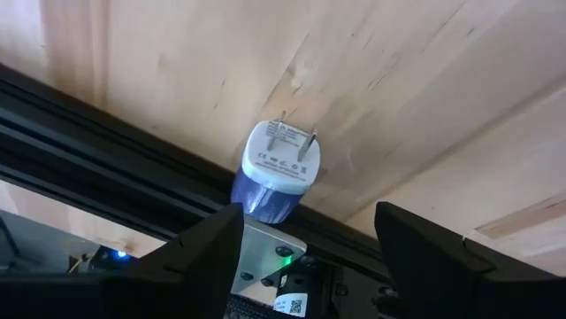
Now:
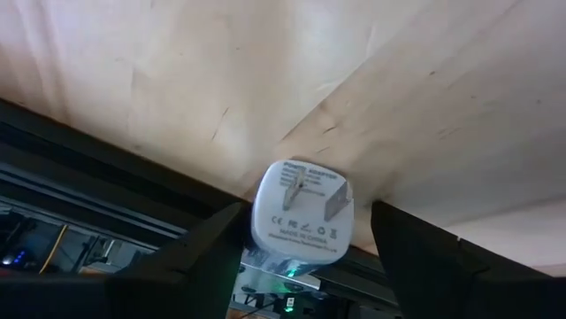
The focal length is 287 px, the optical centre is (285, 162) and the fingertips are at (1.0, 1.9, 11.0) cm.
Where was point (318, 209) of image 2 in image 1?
[293, 154]
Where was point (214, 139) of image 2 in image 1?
[214, 112]
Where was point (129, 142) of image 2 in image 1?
[149, 122]
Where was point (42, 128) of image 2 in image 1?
[86, 114]
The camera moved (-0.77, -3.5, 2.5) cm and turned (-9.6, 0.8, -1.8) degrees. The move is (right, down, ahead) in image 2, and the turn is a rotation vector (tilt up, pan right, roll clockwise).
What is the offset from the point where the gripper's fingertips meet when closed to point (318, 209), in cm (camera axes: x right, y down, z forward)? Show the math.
Match in image 1: (293, 154)
Lens distortion: small
Without the rotation = (293, 154) rotated by (9.6, -0.8, 1.8) degrees = (290, 105)
Parallax in y = 105 − 209 = -104 px
Pixels from centre = 105 − 162 = -57 px
Depth = (focal length × move down − pixels from centre × move ahead) ÷ parallax = (287 × (-3.5) − (-57) × 2.5) ÷ (-104) = (-1004.5 − (-142.5)) ÷ (-104) = -862 ÷ (-104) = 8.3 cm
Right of the camera = (x − centre x) × depth ÷ focal length = (318 − 285) × 8.3 ÷ 287 = 1.0 cm
Down from the camera = (y − centre y) × depth ÷ focal length = (209 − 162) × 8.3 ÷ 287 = 1.4 cm
Offset = (right, down, depth) − fingertips = (1.0, 1.4, 8.3) − (1.0, 1.9, 11.0) = (0.0, -0.5, -2.7) cm
If I closed now, would that point be between the fingertips? maybe
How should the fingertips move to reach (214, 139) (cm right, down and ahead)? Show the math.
Match in image 1: (214, 112)
Lens distortion: small
Without the rotation = (214, 112) rotated by (9.6, -0.8, 1.8) degrees = (209, 58)
Parallax in y = 58 − 139 = -81 px
Pixels from centre = 58 − 162 = -104 px
Depth = (focal length × move down − pixels from centre × move ahead) ÷ parallax = (287 × (-3.5) − (-104) × 2.5) ÷ (-81) = (-1004.5 − (-260)) ÷ (-81) = -744.5 ÷ (-81) = 9.2 cm
Right of the camera = (x − centre x) × depth ÷ focal length = (214 − 285) × 9.2 ÷ 287 = -2.3 cm
Down from the camera = (y − centre y) × depth ÷ focal length = (139 − 162) × 9.2 ÷ 287 = -0.7 cm
Offset = (right, down, depth) − fingertips = (-2.3, -0.7, 9.2) − (1.0, 1.9, 11.0) = (-3.3, -2.6, -1.8) cm
If I closed now, would that point be between the fingertips? no
